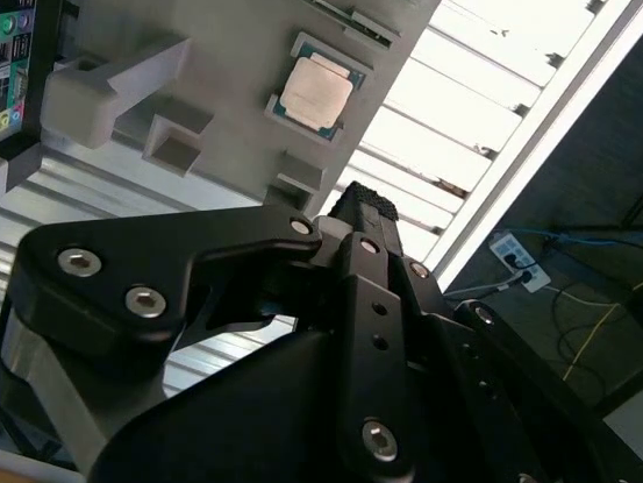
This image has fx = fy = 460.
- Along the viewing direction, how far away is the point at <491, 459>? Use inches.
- about 2.8in
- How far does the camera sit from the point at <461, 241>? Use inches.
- about 16.0in
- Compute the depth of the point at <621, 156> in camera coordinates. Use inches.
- about 46.3in
